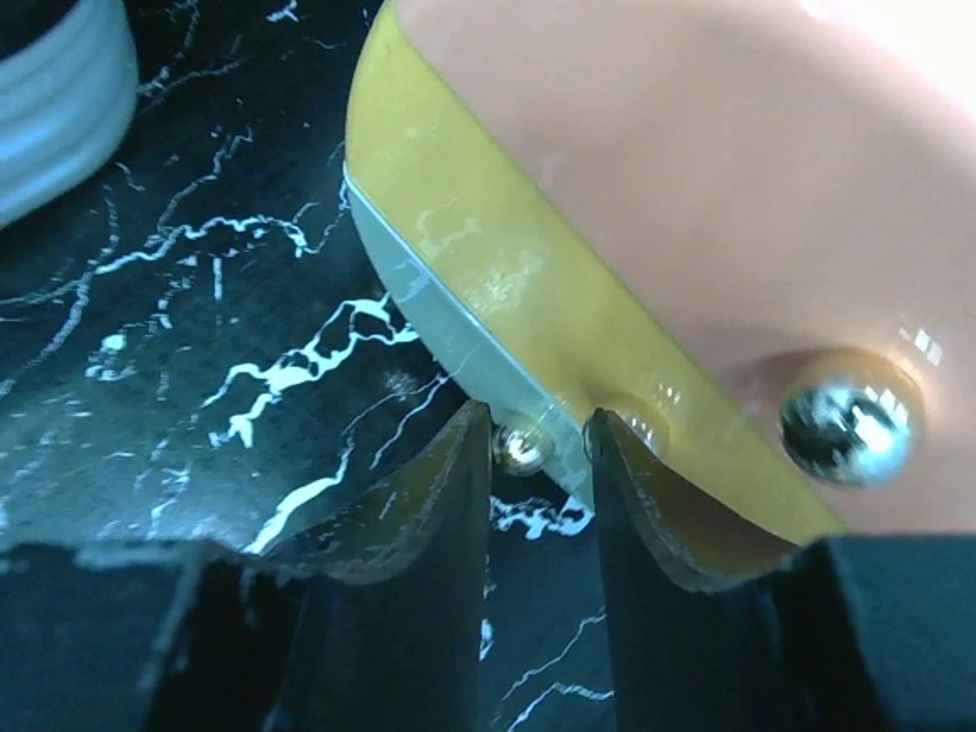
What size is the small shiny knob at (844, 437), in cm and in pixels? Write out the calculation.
True size ~ 2.1 cm
Endpoints: (832, 482), (868, 356)
Size in pixels = sqrt((868 - 832)**2 + (482 - 356)**2) = 131 px
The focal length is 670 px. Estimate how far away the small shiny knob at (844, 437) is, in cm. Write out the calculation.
Depth = focal length * true size / size in pixels = 670 * 2.1 / 131 = 10.7 cm
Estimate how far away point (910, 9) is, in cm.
7.8
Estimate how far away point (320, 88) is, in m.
0.30
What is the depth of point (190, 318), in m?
0.26
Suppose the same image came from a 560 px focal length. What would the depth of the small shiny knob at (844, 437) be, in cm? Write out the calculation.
Depth = focal length * true size / size in pixels = 560 * 2.1 / 131 = 9.0 cm
